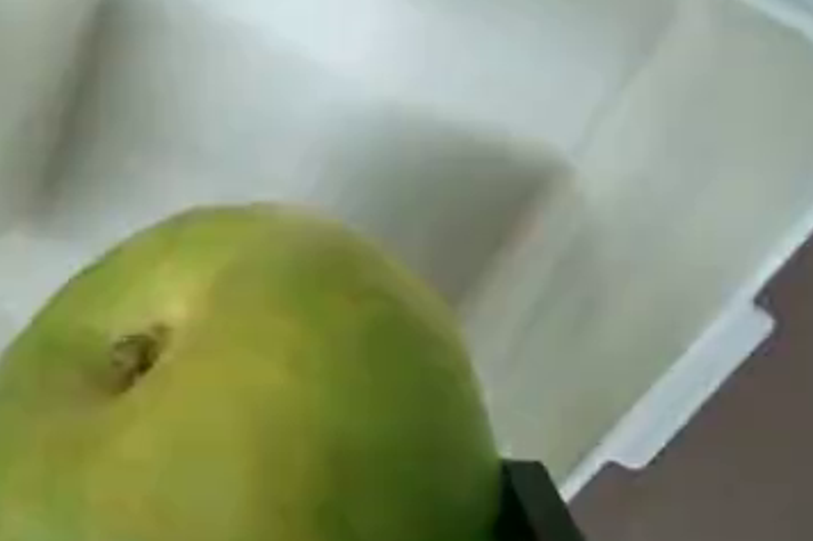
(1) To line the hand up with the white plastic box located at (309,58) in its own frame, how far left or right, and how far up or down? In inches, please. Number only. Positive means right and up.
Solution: (0.4, 2.9)
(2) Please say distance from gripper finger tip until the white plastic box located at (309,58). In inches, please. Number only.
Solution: 4.7
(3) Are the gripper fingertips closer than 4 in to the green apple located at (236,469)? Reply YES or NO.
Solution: YES
